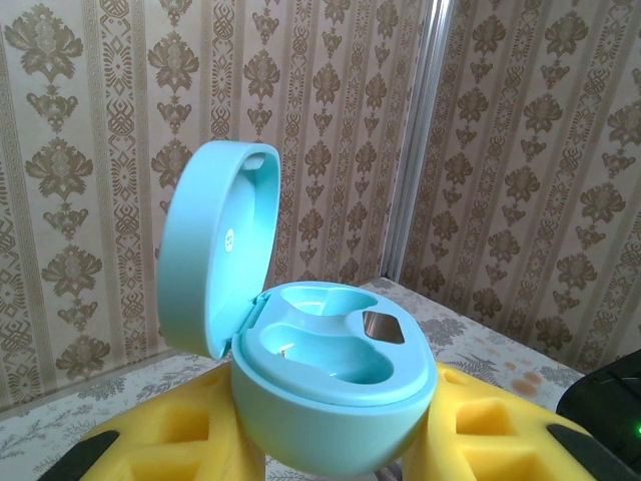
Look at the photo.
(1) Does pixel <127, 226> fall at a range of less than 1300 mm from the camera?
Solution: Yes.
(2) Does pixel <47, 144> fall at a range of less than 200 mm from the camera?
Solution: No.
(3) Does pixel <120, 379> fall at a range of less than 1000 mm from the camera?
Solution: Yes.
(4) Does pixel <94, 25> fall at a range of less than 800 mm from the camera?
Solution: Yes.
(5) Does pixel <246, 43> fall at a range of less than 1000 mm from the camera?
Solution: Yes.
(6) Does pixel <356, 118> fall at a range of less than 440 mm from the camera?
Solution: No.
